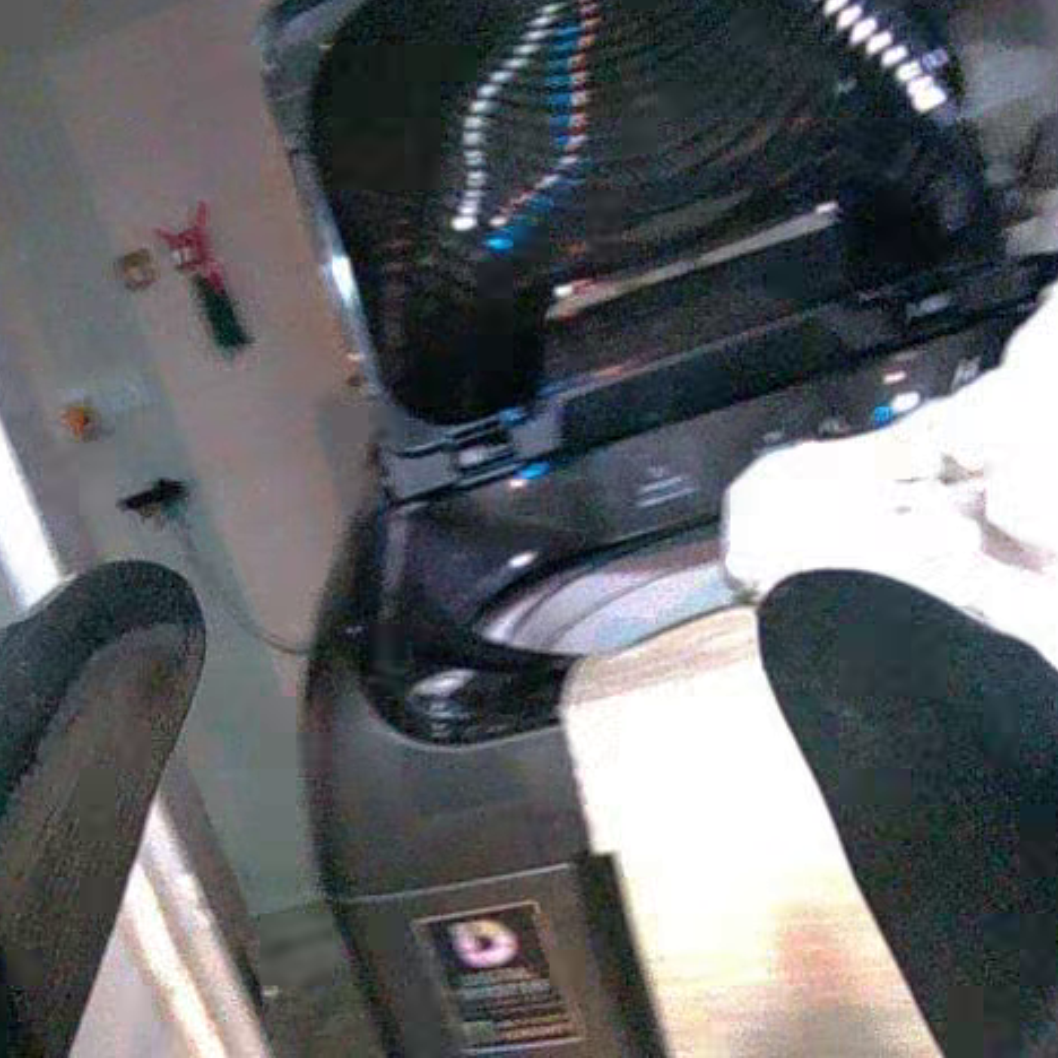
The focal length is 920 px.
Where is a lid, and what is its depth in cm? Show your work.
Position in the image: (573, 177)
Edge pixels: (322, 251), (953, 57)
Size in pixels = sqrt((953 - 322)^2 + (251 - 57)^2) = 660 px
True size: about 46.6 cm
Depth = focal length * true size / size in pixels = 920 * 46.6 / 660 = 65.0 cm
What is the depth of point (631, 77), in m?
0.661
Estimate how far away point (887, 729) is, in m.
0.079
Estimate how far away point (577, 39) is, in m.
0.668
